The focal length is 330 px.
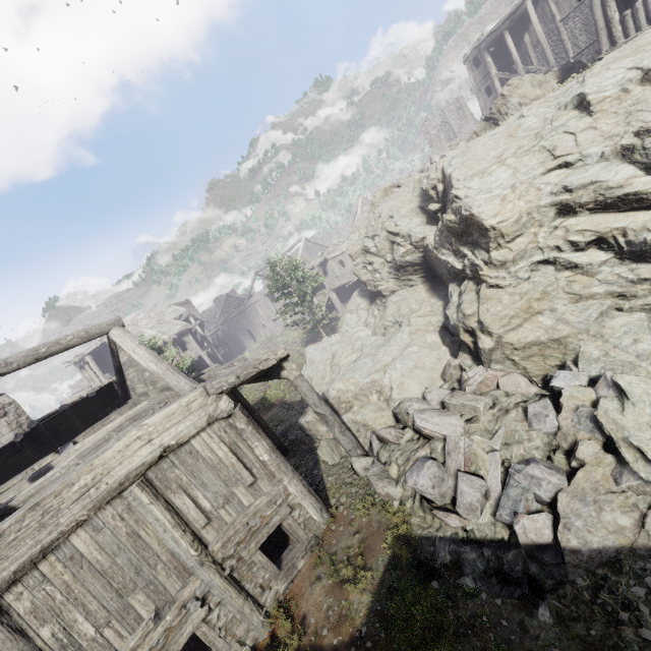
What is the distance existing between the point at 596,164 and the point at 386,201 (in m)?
8.38

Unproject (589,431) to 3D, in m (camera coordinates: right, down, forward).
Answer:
(4.78, 1.93, 5.90)

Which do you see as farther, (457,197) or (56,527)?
(457,197)

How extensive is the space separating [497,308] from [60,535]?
32.6 ft

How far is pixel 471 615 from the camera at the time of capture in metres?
5.16

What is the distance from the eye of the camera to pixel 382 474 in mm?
8281

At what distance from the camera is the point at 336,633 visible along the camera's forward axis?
614 centimetres

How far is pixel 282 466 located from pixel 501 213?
320 inches

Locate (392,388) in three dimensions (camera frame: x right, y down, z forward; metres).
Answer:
(2.17, 2.04, 10.60)

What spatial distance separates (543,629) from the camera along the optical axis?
4.55 meters

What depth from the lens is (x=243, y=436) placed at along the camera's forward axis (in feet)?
25.4

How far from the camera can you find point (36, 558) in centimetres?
521

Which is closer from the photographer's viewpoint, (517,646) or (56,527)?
(517,646)

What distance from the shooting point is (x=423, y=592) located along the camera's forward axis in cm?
563

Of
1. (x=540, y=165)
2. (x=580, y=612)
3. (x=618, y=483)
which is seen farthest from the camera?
(x=540, y=165)

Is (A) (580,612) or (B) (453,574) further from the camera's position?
(B) (453,574)

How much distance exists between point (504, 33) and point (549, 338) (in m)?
33.9

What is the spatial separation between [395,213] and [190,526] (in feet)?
40.2

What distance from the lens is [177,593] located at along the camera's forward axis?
6277mm

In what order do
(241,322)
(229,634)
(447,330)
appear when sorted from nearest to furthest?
(229,634) < (447,330) < (241,322)

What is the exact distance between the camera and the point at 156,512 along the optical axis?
6.26 meters

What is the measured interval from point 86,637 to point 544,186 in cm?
1256

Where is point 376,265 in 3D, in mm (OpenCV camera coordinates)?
(2294, -2658, 14539)
